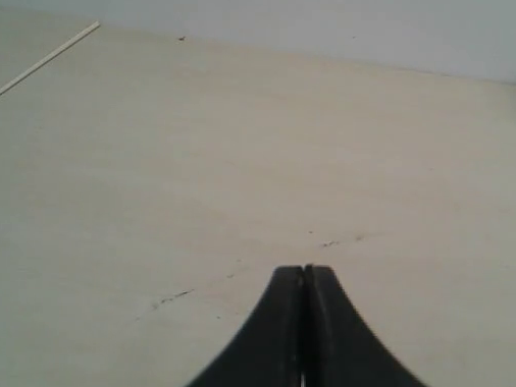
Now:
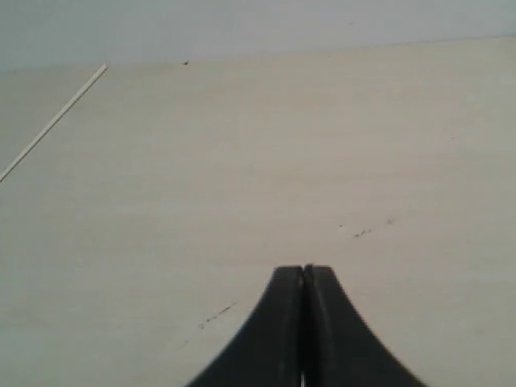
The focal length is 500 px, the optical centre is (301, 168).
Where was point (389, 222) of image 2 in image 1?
[359, 238]
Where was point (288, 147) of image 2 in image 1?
[271, 144]
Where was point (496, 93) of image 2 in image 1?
[479, 135]
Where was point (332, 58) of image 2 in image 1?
[329, 67]
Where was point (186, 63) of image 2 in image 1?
[181, 39]
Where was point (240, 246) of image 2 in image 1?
[208, 234]
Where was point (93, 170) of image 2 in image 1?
[68, 126]
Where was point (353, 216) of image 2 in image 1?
[325, 225]
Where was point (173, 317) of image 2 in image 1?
[129, 292]
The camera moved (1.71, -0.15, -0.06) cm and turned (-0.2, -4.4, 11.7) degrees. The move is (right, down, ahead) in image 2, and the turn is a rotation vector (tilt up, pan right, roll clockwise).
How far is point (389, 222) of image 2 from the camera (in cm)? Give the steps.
Same point in image 1: (359, 238)
Lens distortion: small
Corrected for the turn = (359, 238) rotated by (0.2, 4.4, -11.7) degrees = (411, 220)
Parallax in x = 411 − 389 = 22 px
Pixels from centre = 411 − 301 = 110 px
Depth = (focal length × move right − pixels from centre × move ahead) / parallax = (500 × 1.71 − 110 × (-0.06)) / 22 = (855 − (-6.6)) / 22 = 861.6 / 22 = 39.2 cm
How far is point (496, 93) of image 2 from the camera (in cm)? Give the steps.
Same point in image 1: (479, 135)
Lens distortion: small
Corrected for the turn = (479, 135) rotated by (0.2, 4.4, -11.7) degrees = (512, 92)
Parallax in x = 512 − 496 = 16 px
Pixels from centre = 512 − 301 = 211 px
Depth = (focal length × move right − pixels from centre × move ahead) / parallax = (500 × 1.71 − 211 × (-0.06)) / 16 = (855 − (-12.66)) / 16 = 867.66 / 16 = 54.2 cm
